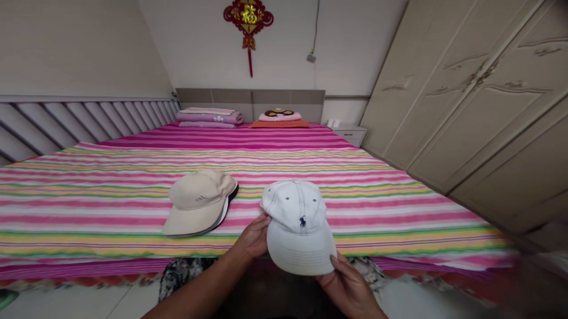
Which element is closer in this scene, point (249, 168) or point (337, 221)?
point (337, 221)

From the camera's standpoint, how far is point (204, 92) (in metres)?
1.865

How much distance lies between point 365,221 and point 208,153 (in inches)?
36.79

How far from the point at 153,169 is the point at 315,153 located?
92.8 centimetres

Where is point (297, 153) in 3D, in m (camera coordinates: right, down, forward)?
(0.130, -0.066, 0.930)

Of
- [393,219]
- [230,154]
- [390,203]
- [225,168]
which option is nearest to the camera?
[393,219]

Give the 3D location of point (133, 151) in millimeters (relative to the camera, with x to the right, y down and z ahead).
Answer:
(-1000, -89, 969)

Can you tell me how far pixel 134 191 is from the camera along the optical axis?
56.1 cm

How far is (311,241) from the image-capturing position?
0.276 metres

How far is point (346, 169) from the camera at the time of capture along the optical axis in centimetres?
71.5

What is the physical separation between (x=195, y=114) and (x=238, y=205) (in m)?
1.720

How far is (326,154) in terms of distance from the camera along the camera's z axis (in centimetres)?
91.5

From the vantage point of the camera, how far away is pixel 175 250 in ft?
1.253

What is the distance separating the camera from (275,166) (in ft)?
2.459

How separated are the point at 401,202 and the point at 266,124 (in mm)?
1464

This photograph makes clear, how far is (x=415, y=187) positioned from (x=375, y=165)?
0.230 meters

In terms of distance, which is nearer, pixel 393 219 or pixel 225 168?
pixel 393 219

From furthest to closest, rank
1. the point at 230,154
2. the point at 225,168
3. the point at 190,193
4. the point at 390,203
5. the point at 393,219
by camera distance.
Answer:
the point at 230,154
the point at 225,168
the point at 390,203
the point at 393,219
the point at 190,193

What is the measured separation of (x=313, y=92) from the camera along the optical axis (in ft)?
6.204

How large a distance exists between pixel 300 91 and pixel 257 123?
3.053ft

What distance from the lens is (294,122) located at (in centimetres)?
163.8

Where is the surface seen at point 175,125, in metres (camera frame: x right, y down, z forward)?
(-1.314, -0.613, 1.787)
